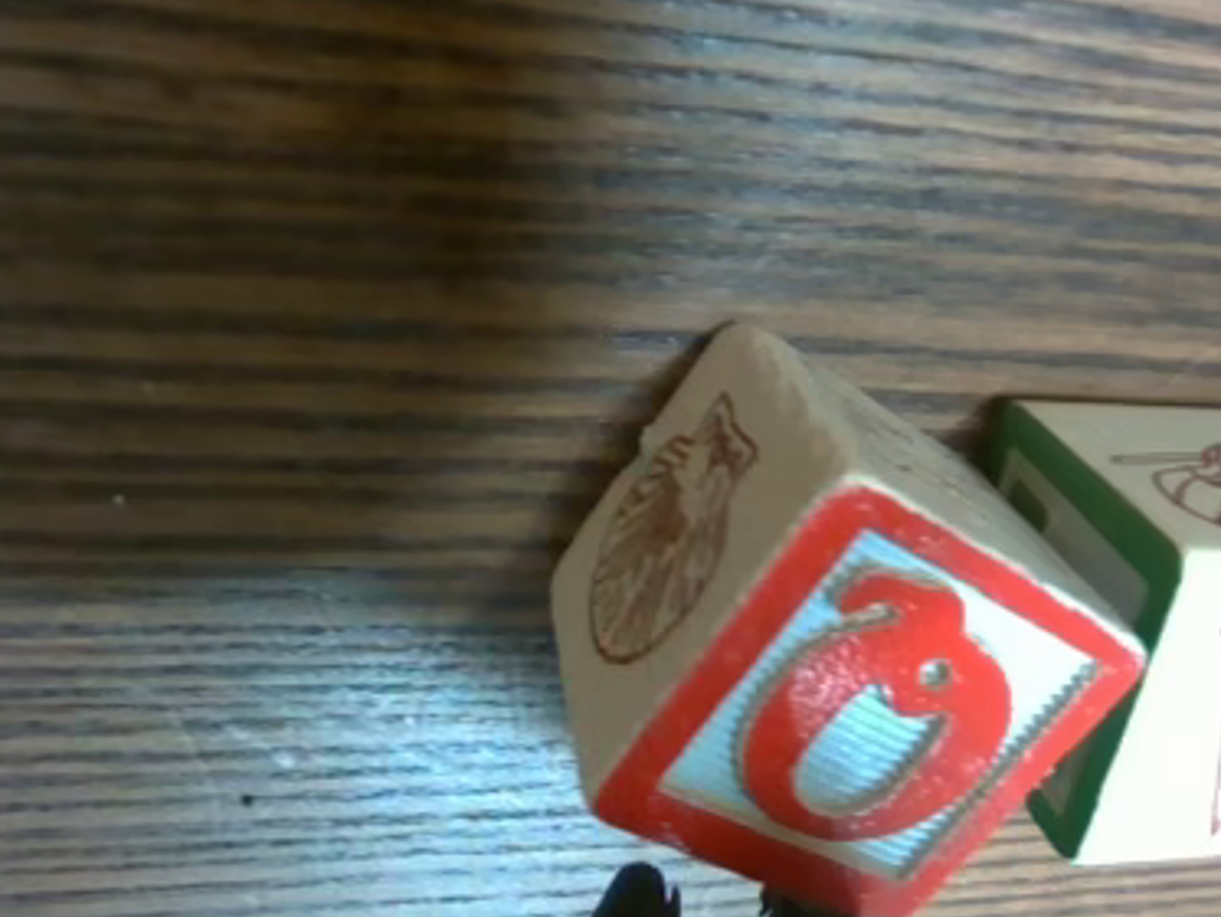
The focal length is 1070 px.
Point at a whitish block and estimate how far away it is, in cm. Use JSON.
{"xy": [846, 656], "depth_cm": 6.7}
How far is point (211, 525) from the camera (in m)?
0.09
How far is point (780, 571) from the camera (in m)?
0.07
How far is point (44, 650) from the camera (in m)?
0.09
